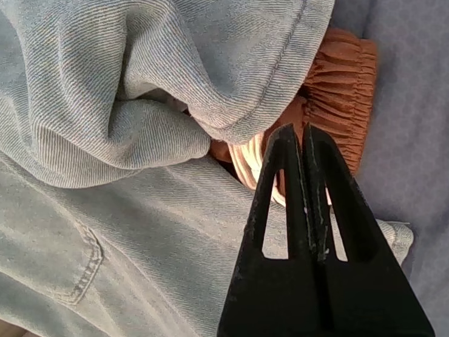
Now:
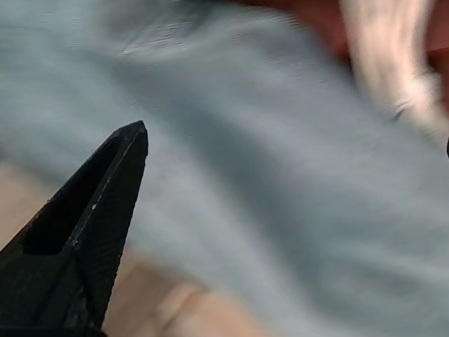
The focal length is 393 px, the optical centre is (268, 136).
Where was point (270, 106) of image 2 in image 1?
[179, 196]
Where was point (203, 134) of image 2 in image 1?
[128, 222]
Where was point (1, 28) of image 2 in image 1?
out of view
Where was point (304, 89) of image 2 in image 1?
[200, 182]
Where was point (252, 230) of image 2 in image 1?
[170, 297]
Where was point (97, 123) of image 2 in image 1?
[33, 223]
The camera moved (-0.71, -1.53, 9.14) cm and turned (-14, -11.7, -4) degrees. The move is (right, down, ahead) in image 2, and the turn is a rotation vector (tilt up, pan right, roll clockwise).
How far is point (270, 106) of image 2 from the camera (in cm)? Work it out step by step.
Same point in image 1: (179, 196)
Lens distortion: small
Without the rotation = (179, 196) rotated by (14, 11.7, 4) degrees = (261, 95)
Disparity in y = 95 − 106 = -11 px
Pixels from centre = 95 − 136 = -41 px
Depth = (focal length × move down − pixels from centre × move ahead) ÷ disparity = (393 × (-1.53) − (-41) × 9.14) ÷ (-11) = (-601.29 − (-374.74)) ÷ (-11) = -226.55 ÷ (-11) = 20.6 cm
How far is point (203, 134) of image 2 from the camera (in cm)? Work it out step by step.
Same point in image 1: (128, 222)
Lens distortion: small
Without the rotation = (128, 222) rotated by (14, 11.7, 4) degrees = (214, 116)
Disparity in y = 116 − 134 = -18 px
Pixels from centre = 116 − 136 = -20 px
Depth = (focal length × move down − pixels from centre × move ahead) ÷ disparity = (393 × (-1.53) − (-20) × 9.14) ÷ (-18) = (-601.29 − (-182.8)) ÷ (-18) = -418.49 ÷ (-18) = 23.2 cm
